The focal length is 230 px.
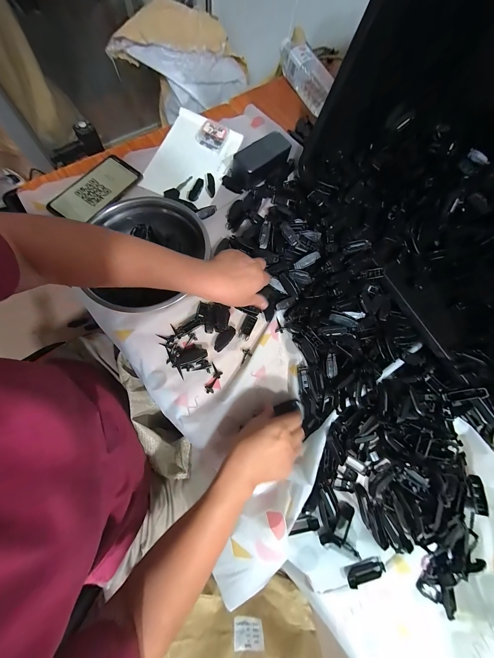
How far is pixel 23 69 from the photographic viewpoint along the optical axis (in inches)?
29.91

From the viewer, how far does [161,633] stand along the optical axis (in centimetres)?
22.2

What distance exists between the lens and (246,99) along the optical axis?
1.794 feet

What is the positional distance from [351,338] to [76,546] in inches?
17.38

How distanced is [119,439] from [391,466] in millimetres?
441

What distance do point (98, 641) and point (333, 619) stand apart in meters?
0.311

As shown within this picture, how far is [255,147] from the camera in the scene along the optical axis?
457 mm

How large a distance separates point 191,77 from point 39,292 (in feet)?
3.160

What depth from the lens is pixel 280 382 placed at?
39.8 centimetres

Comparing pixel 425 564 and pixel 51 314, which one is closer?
pixel 425 564

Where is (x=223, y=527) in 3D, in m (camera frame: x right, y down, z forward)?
(-0.028, 0.235, 0.267)

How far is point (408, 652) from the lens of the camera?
1.005ft

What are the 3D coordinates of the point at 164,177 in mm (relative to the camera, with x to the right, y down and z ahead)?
(-167, -308, 458)

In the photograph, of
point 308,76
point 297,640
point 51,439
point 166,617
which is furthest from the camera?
point 297,640

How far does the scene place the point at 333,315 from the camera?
387 mm

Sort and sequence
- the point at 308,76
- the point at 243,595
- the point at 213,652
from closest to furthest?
the point at 243,595 → the point at 308,76 → the point at 213,652

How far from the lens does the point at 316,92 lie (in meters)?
0.556

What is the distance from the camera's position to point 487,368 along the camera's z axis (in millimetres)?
372

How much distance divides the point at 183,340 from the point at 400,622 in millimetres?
512

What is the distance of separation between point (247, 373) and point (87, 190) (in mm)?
446

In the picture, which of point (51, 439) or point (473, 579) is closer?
point (51, 439)

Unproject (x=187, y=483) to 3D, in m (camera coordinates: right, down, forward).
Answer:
(-0.112, 0.291, 0.423)

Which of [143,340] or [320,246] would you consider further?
[320,246]
